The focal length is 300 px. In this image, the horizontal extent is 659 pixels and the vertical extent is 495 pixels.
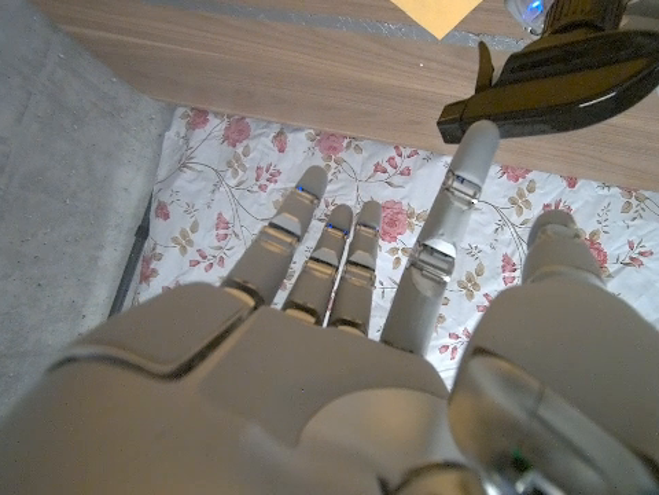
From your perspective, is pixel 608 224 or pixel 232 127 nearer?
pixel 608 224

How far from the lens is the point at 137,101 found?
724 mm

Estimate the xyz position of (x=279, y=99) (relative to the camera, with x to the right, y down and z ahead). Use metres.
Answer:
(-0.085, -0.245, 0.579)

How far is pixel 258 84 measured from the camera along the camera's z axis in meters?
0.55

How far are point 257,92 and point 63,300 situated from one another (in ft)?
1.70

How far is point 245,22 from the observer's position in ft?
1.40

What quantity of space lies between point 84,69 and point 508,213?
80.7cm

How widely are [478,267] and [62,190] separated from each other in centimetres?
76.8

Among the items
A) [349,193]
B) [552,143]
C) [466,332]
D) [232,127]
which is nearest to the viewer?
[552,143]

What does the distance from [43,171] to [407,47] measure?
618 millimetres

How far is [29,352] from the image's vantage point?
2.064 feet

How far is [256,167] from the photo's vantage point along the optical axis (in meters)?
0.68

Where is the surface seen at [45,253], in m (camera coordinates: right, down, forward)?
(-0.489, 0.012, 0.622)

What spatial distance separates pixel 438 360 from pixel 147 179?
740 millimetres

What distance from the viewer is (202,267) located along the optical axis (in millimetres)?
674

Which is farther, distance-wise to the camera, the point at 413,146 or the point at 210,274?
the point at 210,274

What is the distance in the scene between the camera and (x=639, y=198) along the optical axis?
1.605 feet

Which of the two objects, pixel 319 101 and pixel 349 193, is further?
pixel 349 193

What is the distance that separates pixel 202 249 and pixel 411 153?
0.47 meters

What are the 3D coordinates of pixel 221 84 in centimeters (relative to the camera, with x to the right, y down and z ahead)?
(-18.4, -26.5, 58.8)

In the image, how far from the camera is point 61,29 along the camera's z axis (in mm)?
579

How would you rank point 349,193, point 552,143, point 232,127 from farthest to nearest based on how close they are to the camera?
point 232,127 → point 349,193 → point 552,143

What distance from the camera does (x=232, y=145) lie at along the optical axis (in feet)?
2.28
